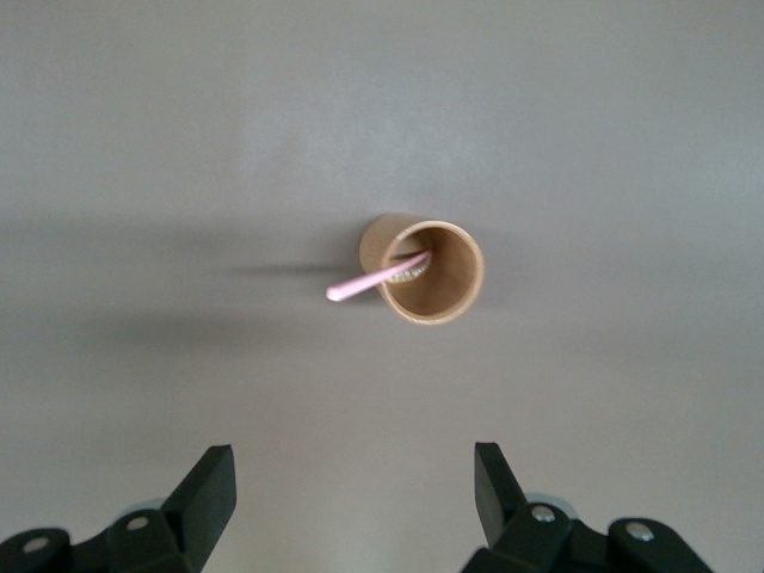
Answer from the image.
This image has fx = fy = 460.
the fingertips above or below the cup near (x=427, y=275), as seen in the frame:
Below.
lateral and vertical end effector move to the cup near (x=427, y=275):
Right 55mm, up 39mm.
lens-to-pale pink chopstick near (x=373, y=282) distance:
322mm.
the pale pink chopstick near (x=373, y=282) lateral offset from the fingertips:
Right 4mm.
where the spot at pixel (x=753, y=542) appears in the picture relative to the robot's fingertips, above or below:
Below.
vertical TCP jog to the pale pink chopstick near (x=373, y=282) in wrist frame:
Up 45mm.
